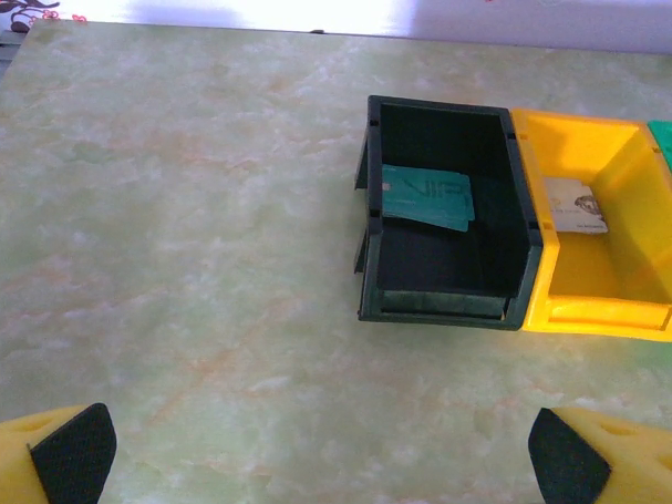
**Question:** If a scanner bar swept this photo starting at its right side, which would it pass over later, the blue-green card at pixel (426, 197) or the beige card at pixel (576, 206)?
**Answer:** The blue-green card

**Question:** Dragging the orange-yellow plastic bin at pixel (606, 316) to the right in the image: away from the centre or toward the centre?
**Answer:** Away from the centre

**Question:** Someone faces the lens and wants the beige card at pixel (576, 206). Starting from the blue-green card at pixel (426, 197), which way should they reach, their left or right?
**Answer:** Left

